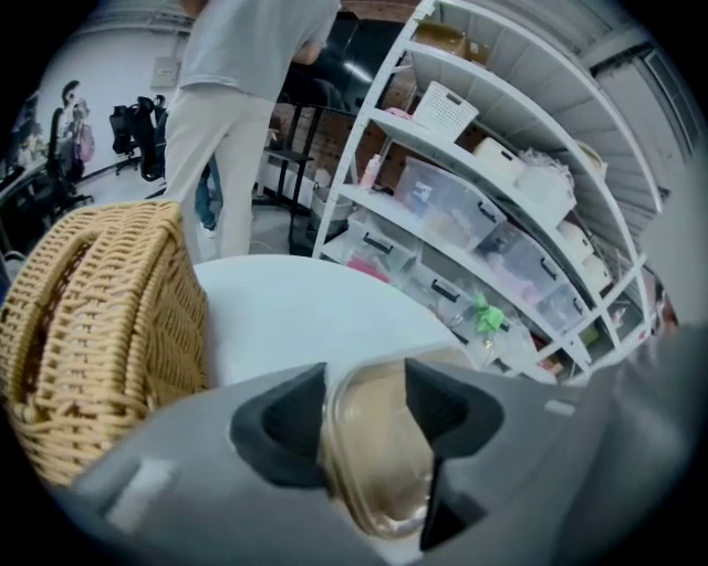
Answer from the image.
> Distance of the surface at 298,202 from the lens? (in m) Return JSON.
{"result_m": 1.604}
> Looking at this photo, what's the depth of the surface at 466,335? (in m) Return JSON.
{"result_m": 0.979}
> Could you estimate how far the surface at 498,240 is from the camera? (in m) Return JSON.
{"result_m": 0.902}
